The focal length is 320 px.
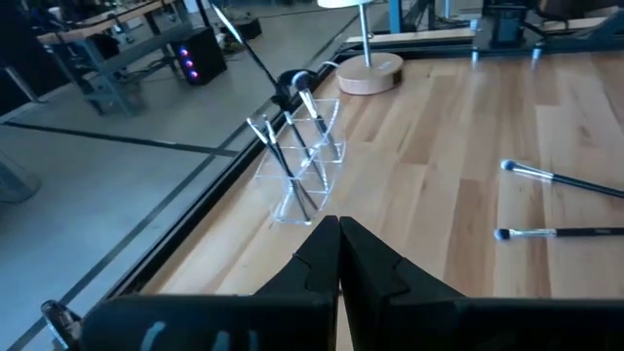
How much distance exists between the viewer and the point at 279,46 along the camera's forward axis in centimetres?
404.4

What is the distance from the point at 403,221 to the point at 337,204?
0.286 feet

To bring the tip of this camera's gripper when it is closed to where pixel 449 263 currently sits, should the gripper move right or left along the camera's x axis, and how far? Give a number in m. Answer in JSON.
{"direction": "right", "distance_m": 0.125}

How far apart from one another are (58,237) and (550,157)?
2.422m

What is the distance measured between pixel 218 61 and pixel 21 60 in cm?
214.7

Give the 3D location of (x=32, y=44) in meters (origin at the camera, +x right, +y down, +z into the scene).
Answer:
(-3.143, -1.502, 3.496)

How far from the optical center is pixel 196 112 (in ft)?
9.719

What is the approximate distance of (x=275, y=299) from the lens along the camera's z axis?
0.115ft

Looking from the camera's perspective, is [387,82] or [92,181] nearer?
[387,82]

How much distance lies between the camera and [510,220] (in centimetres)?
33.6

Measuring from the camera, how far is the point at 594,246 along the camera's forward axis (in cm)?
29.6

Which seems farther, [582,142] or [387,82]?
[387,82]

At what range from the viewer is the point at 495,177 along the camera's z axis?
15.27 inches

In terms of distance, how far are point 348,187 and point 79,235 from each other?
6.803ft

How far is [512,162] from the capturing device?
15.68 inches

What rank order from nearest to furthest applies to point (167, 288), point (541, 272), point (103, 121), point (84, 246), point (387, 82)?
point (541, 272)
point (167, 288)
point (387, 82)
point (84, 246)
point (103, 121)

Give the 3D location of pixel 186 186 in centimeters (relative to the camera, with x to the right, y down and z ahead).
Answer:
(-82.6, 5.1, 204.3)

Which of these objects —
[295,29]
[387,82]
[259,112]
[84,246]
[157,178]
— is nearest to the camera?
[387,82]

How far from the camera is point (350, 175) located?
0.453 m

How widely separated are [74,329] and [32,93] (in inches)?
182.44

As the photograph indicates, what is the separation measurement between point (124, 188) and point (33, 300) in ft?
2.736

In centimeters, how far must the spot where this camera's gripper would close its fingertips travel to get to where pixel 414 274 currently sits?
4.4

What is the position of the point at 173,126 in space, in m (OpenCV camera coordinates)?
(-1.268, -0.473, 2.828)

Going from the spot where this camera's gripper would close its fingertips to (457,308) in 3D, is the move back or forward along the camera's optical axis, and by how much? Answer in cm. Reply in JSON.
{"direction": "back", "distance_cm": 7.2}

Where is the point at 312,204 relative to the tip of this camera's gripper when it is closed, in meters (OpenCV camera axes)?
(-0.012, 0.014, 0.306)

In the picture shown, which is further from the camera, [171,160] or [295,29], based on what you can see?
[295,29]

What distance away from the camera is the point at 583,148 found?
393 millimetres
